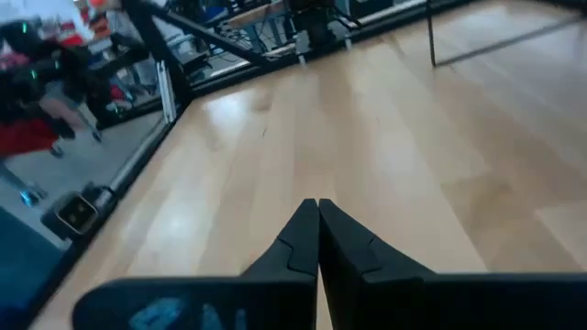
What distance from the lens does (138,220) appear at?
0.39 m

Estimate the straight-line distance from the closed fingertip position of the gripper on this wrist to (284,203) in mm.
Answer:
213

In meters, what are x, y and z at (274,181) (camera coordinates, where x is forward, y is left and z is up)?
(0.358, 0.021, -0.023)

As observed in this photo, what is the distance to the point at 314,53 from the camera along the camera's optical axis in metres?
0.67

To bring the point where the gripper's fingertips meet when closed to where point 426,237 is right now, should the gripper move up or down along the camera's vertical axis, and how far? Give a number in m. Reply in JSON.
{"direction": "down", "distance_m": 0.040}

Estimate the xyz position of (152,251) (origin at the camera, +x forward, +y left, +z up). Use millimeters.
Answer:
(331, 156, -100)

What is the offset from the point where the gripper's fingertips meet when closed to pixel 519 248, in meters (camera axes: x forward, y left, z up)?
(0.091, -0.144, -0.041)

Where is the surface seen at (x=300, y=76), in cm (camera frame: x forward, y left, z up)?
(61.6, -1.7, 17.7)

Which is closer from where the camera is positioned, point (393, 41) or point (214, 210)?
point (214, 210)

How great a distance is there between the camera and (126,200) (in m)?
0.45

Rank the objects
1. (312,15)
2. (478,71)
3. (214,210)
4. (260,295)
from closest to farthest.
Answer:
(260,295), (214,210), (478,71), (312,15)

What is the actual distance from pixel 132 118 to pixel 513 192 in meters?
0.83

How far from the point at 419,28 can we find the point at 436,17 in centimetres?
6.4

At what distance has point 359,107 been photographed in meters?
0.43

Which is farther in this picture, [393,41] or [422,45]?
[393,41]

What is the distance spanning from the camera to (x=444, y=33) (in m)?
0.54

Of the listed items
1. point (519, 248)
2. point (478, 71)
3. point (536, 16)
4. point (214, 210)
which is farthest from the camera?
point (536, 16)

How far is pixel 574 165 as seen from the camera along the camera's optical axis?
9.24 inches

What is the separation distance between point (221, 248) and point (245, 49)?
1.708 feet

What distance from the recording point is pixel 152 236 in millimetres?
354

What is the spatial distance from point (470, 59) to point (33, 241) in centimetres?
64.3

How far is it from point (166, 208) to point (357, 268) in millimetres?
376

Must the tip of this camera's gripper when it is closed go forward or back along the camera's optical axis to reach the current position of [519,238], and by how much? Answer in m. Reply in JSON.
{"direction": "forward", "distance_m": 0.096}

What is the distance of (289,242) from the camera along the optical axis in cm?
7.1

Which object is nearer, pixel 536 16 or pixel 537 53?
pixel 537 53

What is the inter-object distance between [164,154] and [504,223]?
51.0 cm

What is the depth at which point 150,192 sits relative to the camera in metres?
0.44
